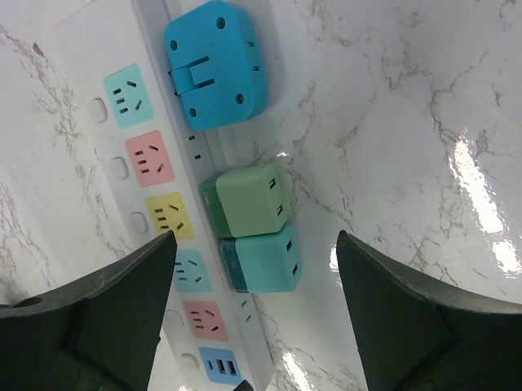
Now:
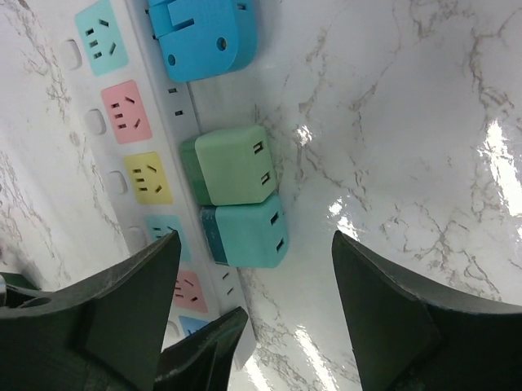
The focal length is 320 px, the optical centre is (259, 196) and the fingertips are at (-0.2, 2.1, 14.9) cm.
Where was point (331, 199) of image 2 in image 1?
[323, 222]
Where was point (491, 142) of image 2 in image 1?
[452, 173]
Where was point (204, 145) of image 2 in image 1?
[224, 184]
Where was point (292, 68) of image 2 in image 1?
[286, 111]
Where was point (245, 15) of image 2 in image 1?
[259, 75]
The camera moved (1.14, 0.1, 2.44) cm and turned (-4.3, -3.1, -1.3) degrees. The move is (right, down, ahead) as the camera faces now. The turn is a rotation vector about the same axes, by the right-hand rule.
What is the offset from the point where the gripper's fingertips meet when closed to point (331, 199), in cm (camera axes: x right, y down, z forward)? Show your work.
Same point in image 1: (323, 222)
Lens distortion: small, but the shift is too small to rely on once the turn is undone
Depth by eye ~ 18.2 cm
Right of the camera = (x - centre x) * depth / focal length = (331 - 259) * 18.2 / 320 = 4.1 cm
Down from the camera = (y - centre y) * depth / focal length = (199 - 196) * 18.2 / 320 = 0.2 cm
Offset = (right, down, depth) - fingertips = (4.1, 0.2, 18.2) - (-0.2, 2.1, 14.9) = (4.3, -1.9, 3.3) cm
Is that point where the fingertips would close? no
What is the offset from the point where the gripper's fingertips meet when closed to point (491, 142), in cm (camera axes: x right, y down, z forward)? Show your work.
Same point in image 1: (452, 173)
Lens distortion: small
Without the rotation = (452, 173) rotated by (4.3, 3.1, 1.3) degrees = (479, 152)
Disparity in x = 479 - 491 = -12 px
Pixels from centre = 479 - 259 = 220 px
Depth = (focal length * move right - pixels from centre * move ahead) / disparity = (320 * 1.14 - 220 * 2.44) / (-12) = (364.8 - 536.8) / (-12) = -172 / (-12) = 14.3 cm
Right of the camera = (x - centre x) * depth / focal length = (491 - 259) * 14.3 / 320 = 10.4 cm
Down from the camera = (y - centre y) * depth / focal length = (142 - 196) * 14.3 / 320 = -2.4 cm
Offset = (right, down, depth) - fingertips = (10.4, -2.4, 14.3) - (-0.2, 2.1, 14.9) = (10.6, -4.5, -0.6) cm
Is that point where the fingertips would close? no
